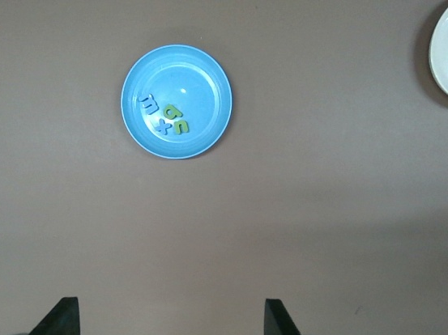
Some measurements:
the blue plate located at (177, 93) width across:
19.9 cm
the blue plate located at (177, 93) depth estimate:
57.7 cm
